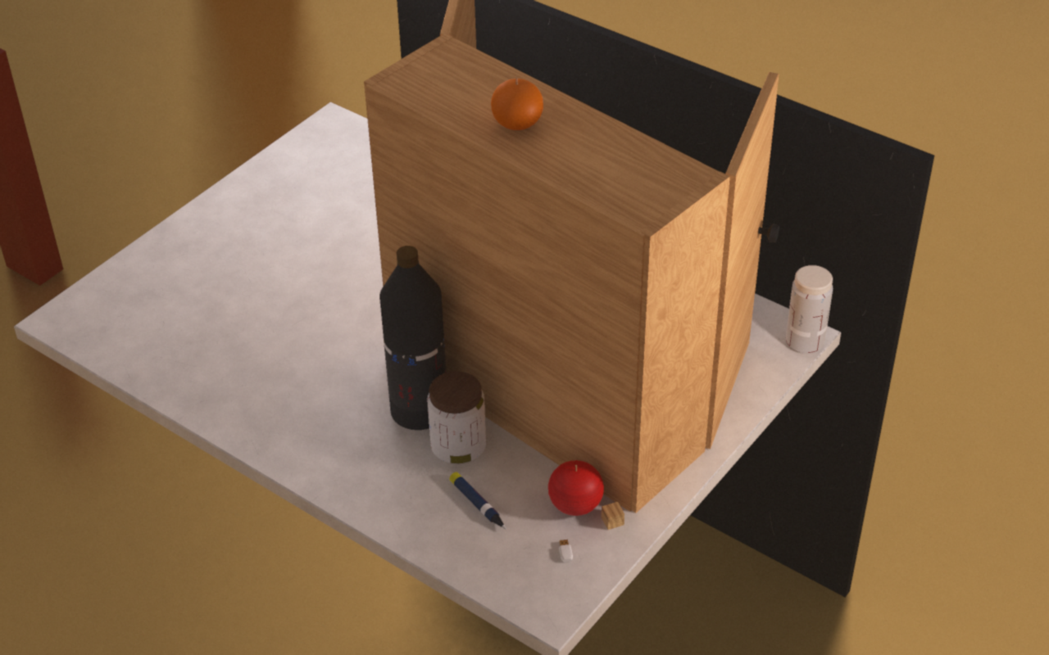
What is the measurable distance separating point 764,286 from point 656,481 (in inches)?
29.22

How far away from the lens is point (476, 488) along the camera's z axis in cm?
239.6

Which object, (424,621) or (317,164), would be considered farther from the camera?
(424,621)

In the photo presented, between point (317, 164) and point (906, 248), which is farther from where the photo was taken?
point (317, 164)

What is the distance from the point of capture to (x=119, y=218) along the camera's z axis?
14.054ft

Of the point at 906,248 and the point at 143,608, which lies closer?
the point at 906,248

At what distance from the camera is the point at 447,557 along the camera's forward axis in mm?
2303

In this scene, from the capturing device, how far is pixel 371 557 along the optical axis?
3.45m

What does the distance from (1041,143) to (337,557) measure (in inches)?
89.37

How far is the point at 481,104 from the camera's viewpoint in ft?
7.28

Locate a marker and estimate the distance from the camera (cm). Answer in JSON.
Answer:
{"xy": [476, 499], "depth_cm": 236.1}

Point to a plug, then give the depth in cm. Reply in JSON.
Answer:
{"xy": [565, 551], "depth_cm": 229.6}

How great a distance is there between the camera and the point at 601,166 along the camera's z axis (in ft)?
6.94

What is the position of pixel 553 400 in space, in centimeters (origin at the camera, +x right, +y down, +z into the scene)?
(4.1, 10.4, 234.6)

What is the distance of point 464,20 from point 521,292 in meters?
0.48

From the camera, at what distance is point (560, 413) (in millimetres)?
2351

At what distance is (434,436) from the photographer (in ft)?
7.90

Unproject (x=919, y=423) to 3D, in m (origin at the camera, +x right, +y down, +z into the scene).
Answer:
(0.884, 0.215, 3.714)

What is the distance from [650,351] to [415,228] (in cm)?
41.5
